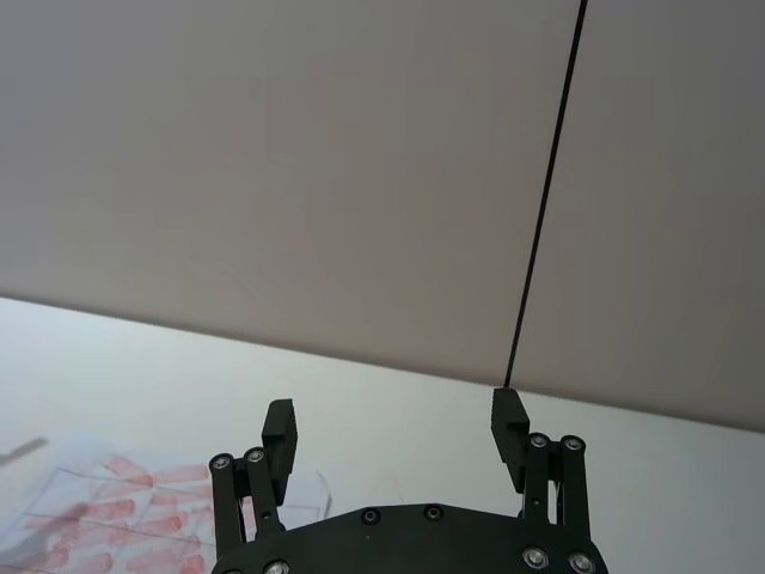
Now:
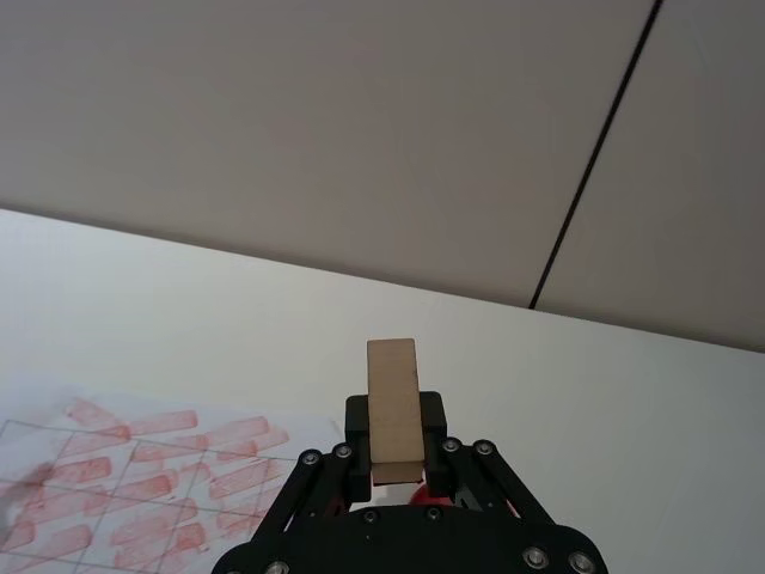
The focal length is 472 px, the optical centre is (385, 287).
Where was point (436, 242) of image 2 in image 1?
[418, 330]
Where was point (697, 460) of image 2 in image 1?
[655, 521]
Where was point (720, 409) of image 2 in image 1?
[679, 476]
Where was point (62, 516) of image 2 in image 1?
[91, 545]
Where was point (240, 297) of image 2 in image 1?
[254, 376]
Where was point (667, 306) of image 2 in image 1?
[625, 384]
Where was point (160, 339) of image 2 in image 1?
[185, 408]
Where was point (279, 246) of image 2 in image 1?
[289, 337]
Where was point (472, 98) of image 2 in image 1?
[435, 215]
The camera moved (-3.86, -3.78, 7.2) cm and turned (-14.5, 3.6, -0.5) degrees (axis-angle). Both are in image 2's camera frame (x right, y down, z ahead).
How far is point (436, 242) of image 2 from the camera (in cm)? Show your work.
Match in image 1: (418, 330)
Lens distortion: small
Corrected for the turn = (418, 330) rotated by (14.5, -3.6, 0.5) degrees = (388, 210)
Shift in x = 388 - 436 = -48 px
Pixels from centre = 388 - 385 = 3 px
Depth = (focal length × move right - pixels from centre × move ahead) / shift = (472 × (-3.86) - 3 × 7.2) / (-48) = (-1821.92 - 21.6) / (-48) = -1843.52 / (-48) = 38.4 cm
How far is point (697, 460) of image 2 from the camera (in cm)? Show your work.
Match in image 1: (655, 521)
Lens distortion: small
Corrected for the turn = (655, 521) rotated by (14.5, -3.6, 0.5) degrees = (595, 383)
Shift in x = 595 - 697 = -102 px
Pixels from centre = 595 - 385 = 210 px
Depth = (focal length × move right - pixels from centre × move ahead) / shift = (472 × (-3.86) - 210 × 7.2) / (-102) = (-1821.92 - 1512) / (-102) = -3333.92 / (-102) = 32.7 cm
